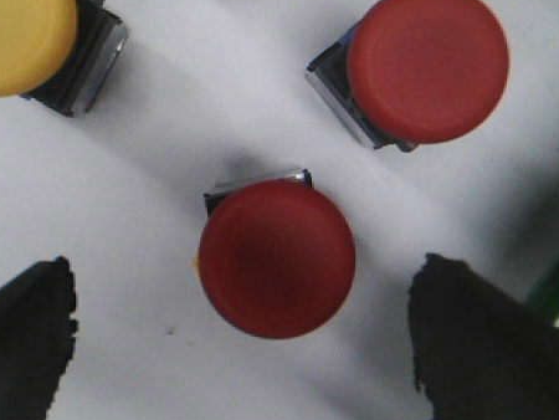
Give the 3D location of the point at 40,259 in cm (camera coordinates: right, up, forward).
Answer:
(-8.6, -1.8, 21.8)

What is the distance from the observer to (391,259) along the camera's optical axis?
22.7cm

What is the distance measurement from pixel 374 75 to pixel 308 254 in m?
0.046

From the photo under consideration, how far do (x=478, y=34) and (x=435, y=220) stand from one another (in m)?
0.094

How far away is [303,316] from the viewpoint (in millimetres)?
150

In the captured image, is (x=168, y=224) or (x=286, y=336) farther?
(x=168, y=224)

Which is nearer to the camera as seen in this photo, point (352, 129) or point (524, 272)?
point (352, 129)

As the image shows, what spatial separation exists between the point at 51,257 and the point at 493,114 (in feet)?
0.550

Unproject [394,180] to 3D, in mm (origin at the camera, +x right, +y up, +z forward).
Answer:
(42, 11, 224)

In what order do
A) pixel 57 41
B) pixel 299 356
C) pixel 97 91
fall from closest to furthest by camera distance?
pixel 57 41
pixel 97 91
pixel 299 356

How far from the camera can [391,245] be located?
0.227 m

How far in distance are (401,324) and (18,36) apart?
16.3 cm

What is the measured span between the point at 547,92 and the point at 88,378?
0.640 feet

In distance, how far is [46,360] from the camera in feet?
0.351

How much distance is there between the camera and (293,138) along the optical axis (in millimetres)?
219

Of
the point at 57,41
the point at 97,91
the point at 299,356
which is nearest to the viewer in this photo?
the point at 57,41

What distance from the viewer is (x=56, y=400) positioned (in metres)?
0.224

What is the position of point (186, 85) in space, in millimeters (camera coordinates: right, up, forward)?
(-33, 45, 214)

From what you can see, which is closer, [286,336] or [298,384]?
[286,336]

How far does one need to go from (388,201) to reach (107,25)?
0.378 ft

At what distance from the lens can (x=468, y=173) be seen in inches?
8.89

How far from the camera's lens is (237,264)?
14.7cm

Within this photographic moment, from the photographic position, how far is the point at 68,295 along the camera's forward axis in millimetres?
120
